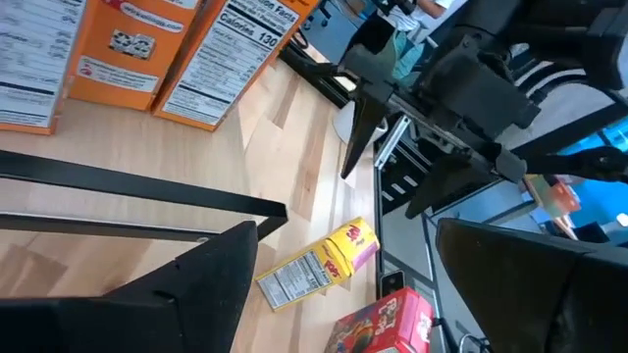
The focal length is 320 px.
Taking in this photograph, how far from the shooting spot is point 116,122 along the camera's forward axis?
0.604ft

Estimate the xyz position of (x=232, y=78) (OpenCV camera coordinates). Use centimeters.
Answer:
(-5.1, -6.1, 19.2)

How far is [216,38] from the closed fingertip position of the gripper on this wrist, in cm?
12.6

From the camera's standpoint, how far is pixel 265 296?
377mm

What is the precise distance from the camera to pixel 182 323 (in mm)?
63

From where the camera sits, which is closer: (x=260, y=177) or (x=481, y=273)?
(x=481, y=273)

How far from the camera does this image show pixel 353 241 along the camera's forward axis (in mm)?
315

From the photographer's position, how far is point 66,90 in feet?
0.454

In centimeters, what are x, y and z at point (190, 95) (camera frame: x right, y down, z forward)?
(-7.7, -5.2, 19.5)

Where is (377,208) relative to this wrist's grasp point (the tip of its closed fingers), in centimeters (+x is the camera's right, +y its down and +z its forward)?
(11.4, 4.0, 54.1)

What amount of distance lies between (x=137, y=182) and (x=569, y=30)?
0.284m

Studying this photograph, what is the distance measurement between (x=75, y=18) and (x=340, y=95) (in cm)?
67.7

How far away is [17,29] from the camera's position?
11.0 centimetres

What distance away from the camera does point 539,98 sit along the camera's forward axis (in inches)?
9.16

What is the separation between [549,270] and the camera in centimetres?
6.0

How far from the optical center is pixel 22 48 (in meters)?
0.116

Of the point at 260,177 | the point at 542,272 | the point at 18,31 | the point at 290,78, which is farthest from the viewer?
the point at 290,78

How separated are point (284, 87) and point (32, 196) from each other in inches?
21.41

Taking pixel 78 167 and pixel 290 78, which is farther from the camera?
pixel 290 78

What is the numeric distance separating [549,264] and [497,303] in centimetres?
1.9

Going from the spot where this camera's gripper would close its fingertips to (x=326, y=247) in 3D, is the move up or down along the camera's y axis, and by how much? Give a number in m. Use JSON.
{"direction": "down", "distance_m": 0.046}

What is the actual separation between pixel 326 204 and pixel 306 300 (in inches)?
6.95

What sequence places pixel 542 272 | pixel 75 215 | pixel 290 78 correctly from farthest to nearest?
pixel 290 78 → pixel 75 215 → pixel 542 272

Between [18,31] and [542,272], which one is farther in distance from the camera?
[18,31]

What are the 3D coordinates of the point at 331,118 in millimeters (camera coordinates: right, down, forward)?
(33, -138, 713)

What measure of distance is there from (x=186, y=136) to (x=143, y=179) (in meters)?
0.080

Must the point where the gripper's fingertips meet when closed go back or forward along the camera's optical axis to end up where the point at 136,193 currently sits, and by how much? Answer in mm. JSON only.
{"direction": "forward", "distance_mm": 27}
